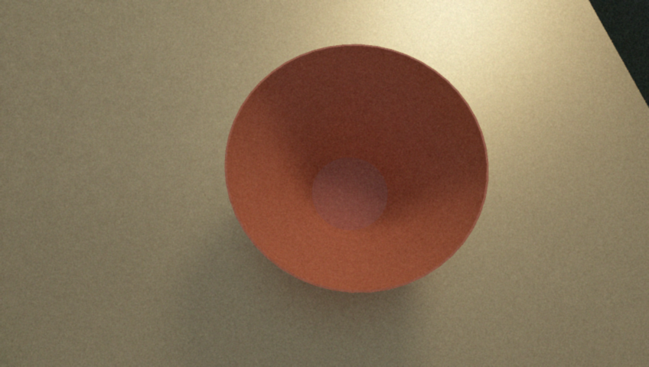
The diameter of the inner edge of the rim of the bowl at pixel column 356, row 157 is 150 millimeters.
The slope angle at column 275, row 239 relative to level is 60°.
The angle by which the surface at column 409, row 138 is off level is 54°.
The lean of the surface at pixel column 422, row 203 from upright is 36°.
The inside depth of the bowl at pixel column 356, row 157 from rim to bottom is 74 millimeters.
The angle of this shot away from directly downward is 17°.
